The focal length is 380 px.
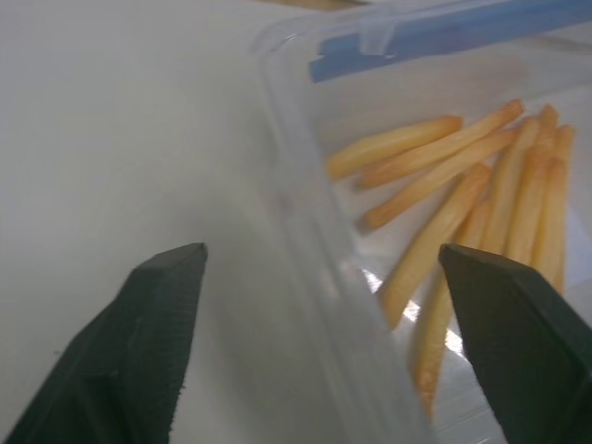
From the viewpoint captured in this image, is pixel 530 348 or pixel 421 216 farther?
pixel 421 216

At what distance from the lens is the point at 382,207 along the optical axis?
15.5 centimetres

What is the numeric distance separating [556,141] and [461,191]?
2.13 inches

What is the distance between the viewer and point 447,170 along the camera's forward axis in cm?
16.1

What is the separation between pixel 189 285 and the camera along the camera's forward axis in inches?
3.45

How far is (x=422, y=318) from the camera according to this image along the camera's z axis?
144mm

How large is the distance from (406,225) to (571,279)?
0.07m

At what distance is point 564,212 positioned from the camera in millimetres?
157

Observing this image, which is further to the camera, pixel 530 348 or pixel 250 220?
pixel 250 220

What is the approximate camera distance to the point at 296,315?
0.14 metres

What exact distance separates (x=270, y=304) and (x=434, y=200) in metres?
0.08

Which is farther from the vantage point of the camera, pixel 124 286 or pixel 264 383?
pixel 264 383

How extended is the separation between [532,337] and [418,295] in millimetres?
85

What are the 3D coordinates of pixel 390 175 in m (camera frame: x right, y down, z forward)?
(0.040, -0.019, 0.159)

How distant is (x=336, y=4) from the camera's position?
0.615ft

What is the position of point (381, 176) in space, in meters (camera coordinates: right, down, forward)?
(0.036, -0.019, 0.159)

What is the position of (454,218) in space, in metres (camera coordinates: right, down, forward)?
(0.064, -0.001, 0.153)

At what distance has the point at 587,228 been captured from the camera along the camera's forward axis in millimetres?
158

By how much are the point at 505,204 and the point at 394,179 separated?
0.05 metres

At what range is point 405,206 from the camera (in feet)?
0.51
